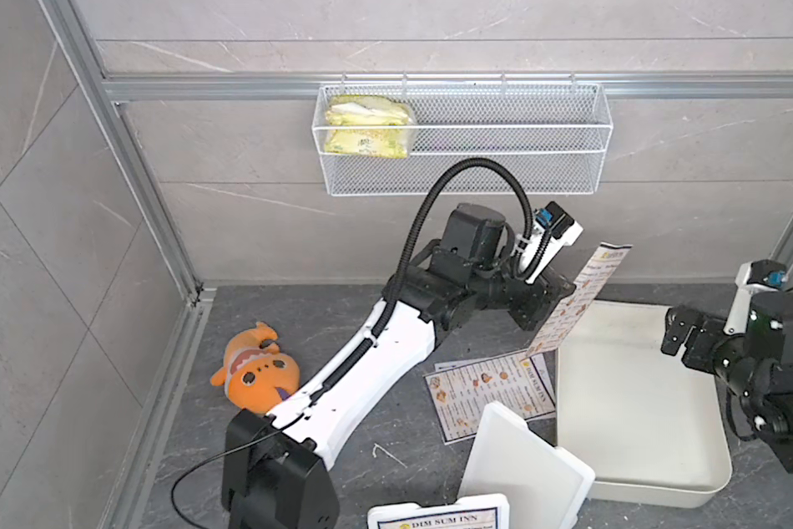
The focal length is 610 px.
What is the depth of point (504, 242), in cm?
69.0
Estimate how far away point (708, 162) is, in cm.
106.2
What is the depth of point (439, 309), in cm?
61.3
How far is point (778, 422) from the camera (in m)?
0.572
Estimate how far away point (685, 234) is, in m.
1.191
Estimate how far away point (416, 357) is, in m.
0.607
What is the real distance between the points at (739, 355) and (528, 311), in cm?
24.1
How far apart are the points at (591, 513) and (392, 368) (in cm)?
49.0
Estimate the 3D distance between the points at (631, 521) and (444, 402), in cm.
35.5
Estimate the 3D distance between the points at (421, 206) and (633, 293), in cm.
70.8
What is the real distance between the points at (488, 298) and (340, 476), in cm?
43.2
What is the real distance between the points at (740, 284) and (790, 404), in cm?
19.7
